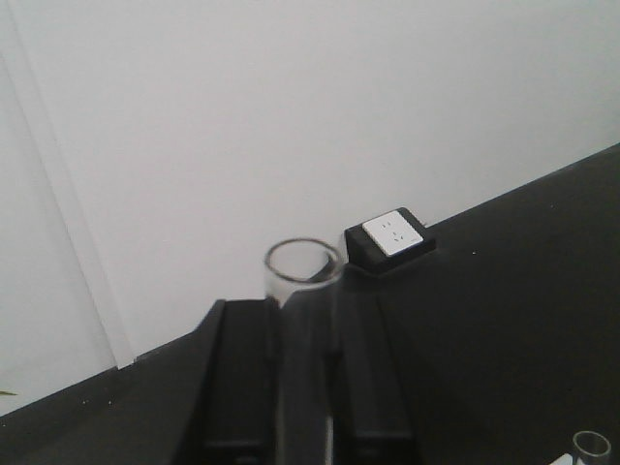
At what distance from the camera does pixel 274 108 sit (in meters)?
0.79

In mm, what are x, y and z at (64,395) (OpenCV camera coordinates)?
(-335, 264, 689)

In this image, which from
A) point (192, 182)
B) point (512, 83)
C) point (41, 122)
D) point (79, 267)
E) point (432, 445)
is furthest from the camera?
point (512, 83)

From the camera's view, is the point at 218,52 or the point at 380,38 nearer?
the point at 218,52

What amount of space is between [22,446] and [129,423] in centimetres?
67.3

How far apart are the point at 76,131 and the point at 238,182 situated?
24.9 centimetres

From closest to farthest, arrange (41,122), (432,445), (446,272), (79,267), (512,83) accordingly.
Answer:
(432,445), (41,122), (79,267), (446,272), (512,83)

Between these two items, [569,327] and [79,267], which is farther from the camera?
[79,267]

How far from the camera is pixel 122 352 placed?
2.399ft

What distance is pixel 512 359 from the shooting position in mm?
592

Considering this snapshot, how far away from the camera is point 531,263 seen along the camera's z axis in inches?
31.31

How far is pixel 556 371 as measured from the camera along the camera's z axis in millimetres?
561

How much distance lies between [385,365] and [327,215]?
78.9 centimetres

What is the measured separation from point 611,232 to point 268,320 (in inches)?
36.48

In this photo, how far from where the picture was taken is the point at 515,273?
778mm

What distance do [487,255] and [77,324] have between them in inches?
26.66

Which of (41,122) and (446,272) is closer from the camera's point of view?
(41,122)

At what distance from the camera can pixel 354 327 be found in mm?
103

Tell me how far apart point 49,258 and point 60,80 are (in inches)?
9.40

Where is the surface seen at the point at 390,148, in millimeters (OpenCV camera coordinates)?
(177, -120, 921)

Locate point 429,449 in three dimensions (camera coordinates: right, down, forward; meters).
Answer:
(0.020, 0.037, 0.074)

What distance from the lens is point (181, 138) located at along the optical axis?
720 mm

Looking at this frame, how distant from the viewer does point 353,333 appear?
0.330 ft
